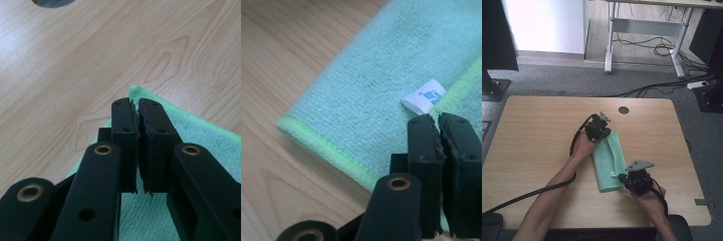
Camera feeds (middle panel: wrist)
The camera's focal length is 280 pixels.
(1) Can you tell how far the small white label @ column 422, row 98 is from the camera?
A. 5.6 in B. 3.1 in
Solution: A. 5.6 in
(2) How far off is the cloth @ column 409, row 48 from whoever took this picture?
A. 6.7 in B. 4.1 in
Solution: A. 6.7 in
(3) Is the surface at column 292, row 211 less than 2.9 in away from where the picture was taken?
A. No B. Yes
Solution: A. No
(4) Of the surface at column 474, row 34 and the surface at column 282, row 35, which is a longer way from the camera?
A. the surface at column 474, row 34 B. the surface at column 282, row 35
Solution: B. the surface at column 282, row 35
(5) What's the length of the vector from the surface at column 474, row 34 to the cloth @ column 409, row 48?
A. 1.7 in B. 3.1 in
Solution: A. 1.7 in
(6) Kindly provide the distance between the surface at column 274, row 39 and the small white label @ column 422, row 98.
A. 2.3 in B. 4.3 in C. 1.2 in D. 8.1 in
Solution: B. 4.3 in
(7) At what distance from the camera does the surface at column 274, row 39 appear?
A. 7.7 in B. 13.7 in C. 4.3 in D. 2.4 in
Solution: A. 7.7 in
